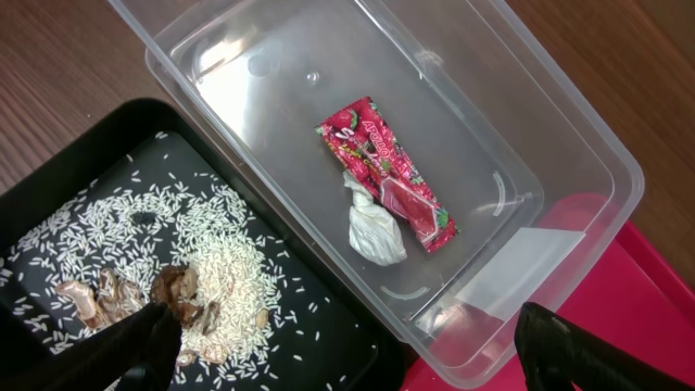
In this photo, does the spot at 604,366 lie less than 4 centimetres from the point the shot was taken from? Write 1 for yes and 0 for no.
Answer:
0
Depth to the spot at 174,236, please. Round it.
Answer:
approximately 26 centimetres
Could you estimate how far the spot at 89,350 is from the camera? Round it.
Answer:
approximately 7 centimetres
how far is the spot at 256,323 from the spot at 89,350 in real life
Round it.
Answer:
approximately 21 centimetres
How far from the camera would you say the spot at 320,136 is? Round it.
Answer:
approximately 29 centimetres
